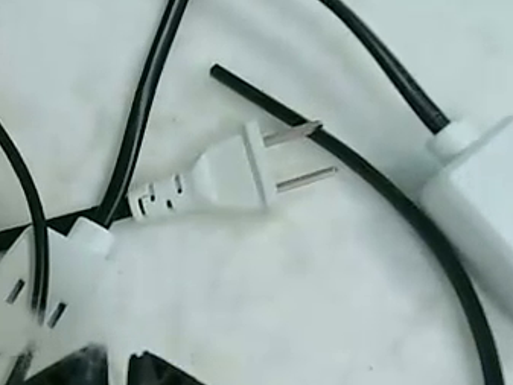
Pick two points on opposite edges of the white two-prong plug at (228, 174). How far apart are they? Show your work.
True size ≈ 1.9 cm
Endpoints: (213, 146), (250, 212)
Size in pixels = sqrt((250 - 213)^2 + (212 - 146)^2) = 76 px
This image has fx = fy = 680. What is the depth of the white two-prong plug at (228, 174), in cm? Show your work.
Depth = focal length * true size / size in pixels = 680 * 1.9 / 76 = 17.0 cm
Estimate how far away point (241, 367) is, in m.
0.175
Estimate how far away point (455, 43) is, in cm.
18.1
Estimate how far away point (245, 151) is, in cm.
17.2
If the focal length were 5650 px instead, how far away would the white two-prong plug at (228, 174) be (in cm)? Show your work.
Depth = focal length * true size / size in pixels = 5650 * 1.9 / 76 = 141.2 cm
